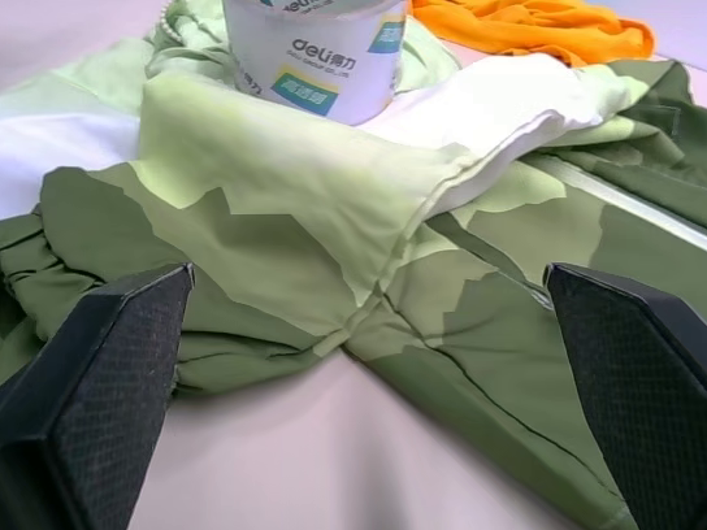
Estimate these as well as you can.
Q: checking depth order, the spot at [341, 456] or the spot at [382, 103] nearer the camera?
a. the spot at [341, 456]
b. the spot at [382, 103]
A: a. the spot at [341, 456]
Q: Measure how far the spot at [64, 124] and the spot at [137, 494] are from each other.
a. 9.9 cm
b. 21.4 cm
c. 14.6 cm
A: b. 21.4 cm
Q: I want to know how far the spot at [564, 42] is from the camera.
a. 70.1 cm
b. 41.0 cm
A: b. 41.0 cm
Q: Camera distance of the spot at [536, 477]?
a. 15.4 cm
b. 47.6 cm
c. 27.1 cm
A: a. 15.4 cm
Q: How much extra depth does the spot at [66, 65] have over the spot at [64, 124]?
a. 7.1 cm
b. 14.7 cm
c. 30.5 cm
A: a. 7.1 cm
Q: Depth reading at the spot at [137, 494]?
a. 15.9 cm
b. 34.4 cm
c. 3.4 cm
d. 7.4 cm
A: d. 7.4 cm
